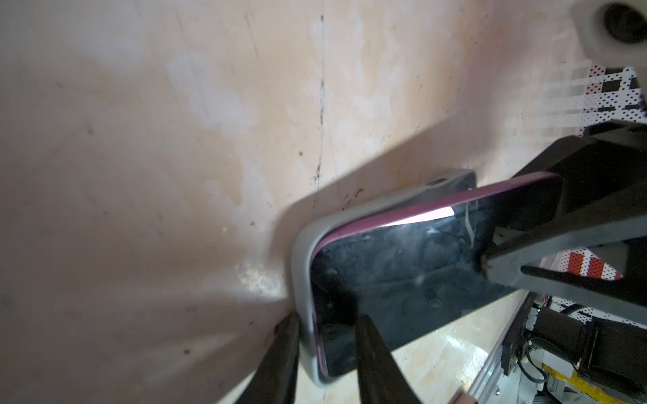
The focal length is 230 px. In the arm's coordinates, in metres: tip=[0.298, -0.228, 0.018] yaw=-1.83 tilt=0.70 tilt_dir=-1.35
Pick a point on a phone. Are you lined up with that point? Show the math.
Phone: at (402, 265)
Going straight down, the gripper lands at: (326, 331)
Gap right in the picture ≈ 0.031 m
Gap up in the picture ≈ 0.023 m
Picture right, in the arm's axes = (cos(yaw), sin(yaw)) = (cos(-1.83), sin(-1.83)) = (-0.256, -0.967)
Picture up, in the arm's axes = (-sin(yaw), cos(yaw)) = (0.967, -0.256)
Move = gap right × picture right + gap up × picture up = 0.031 × (-0.256, -0.967) + 0.023 × (0.967, -0.256) = (0.014, -0.036) m
Target = tip + move = (0.298, -0.228) + (0.014, -0.036) = (0.312, -0.264) m
Distance to move = √(0.014² + (-0.036)²) = 0.039 m
Lined up (within 0.02 m)? 0.039 ≥ 0.02, so no
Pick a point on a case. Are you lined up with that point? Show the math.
Case: at (302, 259)
Going straight down, the gripper lands at: (326, 331)
Gap right in the picture ≈ -0.011 m
Gap up in the picture ≈ 0.032 m
Picture right, in the arm's axes = (cos(yaw), sin(yaw)) = (cos(-1.83), sin(-1.83)) = (-0.256, -0.967)
Picture up, in the arm's axes = (-sin(yaw), cos(yaw)) = (0.967, -0.256)
Move = gap right × picture right + gap up × picture up = -0.011 × (-0.256, -0.967) + 0.032 × (0.967, -0.256) = (0.034, 0.002) m
Target = tip + move = (0.298, -0.228) + (0.034, 0.002) = (0.332, -0.226) m
Distance to move = √(0.034² + 0.002²) = 0.034 m
Lined up (within 0.02 m)? 0.034 ≥ 0.02, so no
